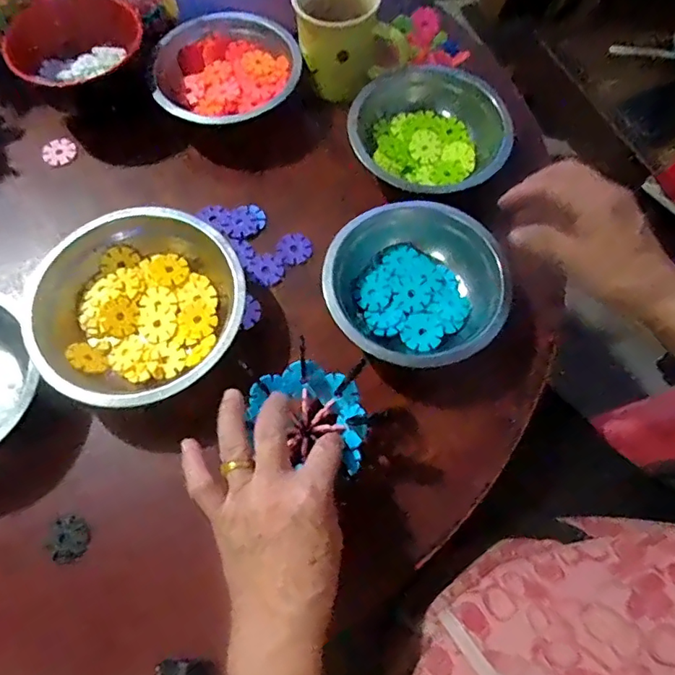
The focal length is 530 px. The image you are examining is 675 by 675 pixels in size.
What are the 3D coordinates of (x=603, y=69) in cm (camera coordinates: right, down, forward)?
(47.1, -47.6, 93.6)

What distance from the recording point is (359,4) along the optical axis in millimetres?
482

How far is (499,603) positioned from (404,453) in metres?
0.123

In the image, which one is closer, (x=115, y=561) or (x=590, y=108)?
(x=115, y=561)

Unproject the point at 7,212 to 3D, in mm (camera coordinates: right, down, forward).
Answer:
(-305, -115, 488)

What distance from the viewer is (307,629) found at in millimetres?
282

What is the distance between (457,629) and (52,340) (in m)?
0.347

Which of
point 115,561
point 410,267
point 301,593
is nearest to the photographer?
point 301,593

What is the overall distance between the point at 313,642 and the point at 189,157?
0.428 metres

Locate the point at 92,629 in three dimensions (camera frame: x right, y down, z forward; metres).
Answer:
(-0.164, 0.195, 0.353)

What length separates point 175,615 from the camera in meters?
0.359

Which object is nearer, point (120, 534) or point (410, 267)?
point (120, 534)

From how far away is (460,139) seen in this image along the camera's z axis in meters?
0.502

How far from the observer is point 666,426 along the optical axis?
441 mm

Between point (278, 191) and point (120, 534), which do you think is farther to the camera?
point (278, 191)

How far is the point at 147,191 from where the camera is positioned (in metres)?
0.499

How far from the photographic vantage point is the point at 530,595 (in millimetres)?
311

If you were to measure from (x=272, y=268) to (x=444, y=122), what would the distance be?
223mm

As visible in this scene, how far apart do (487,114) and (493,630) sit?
16.62 inches

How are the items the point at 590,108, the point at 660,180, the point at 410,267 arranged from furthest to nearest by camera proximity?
the point at 590,108 > the point at 660,180 > the point at 410,267

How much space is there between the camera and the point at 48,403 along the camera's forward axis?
400mm

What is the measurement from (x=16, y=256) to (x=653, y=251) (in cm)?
50.7

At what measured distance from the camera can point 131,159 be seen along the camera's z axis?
0.508 meters
